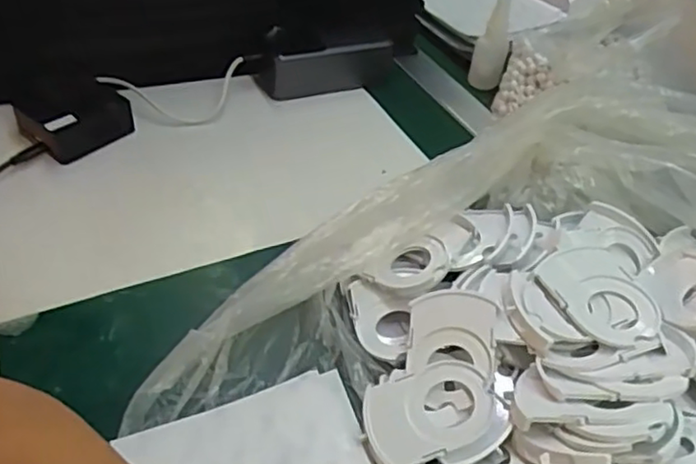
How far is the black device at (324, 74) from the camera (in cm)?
68.9
